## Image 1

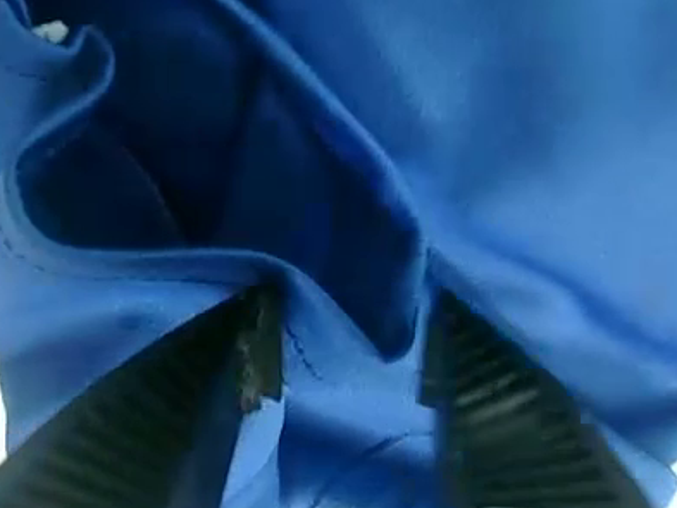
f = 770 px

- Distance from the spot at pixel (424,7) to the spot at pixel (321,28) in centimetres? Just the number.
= 1.7
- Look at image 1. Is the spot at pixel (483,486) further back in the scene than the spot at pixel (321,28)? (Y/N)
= N
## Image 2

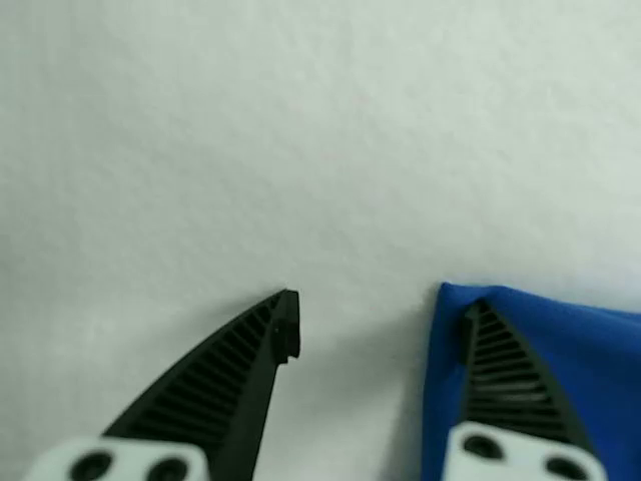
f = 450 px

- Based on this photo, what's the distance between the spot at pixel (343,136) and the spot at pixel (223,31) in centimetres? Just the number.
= 4.2
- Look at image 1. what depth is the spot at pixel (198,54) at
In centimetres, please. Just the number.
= 13.5
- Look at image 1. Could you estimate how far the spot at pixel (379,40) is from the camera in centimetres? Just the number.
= 12.7
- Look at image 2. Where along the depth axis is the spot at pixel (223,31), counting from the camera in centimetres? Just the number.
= 12.2
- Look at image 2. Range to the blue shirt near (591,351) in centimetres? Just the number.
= 12.6
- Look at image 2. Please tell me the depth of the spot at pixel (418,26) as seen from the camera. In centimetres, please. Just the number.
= 12.1
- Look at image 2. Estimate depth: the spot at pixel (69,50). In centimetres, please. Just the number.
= 12.3
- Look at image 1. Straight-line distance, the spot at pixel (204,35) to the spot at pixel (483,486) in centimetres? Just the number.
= 8.7
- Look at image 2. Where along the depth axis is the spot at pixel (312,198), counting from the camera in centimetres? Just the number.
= 13.4
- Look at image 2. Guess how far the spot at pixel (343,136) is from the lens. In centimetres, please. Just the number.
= 12.8
